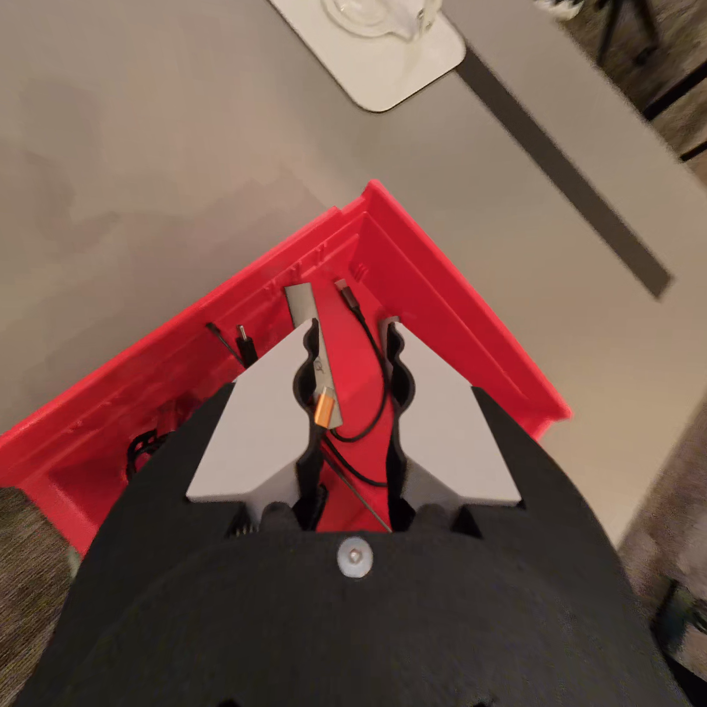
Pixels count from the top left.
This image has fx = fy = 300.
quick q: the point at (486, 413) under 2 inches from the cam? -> No.
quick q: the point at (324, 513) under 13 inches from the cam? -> Yes.
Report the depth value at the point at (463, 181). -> About 13.3 inches.
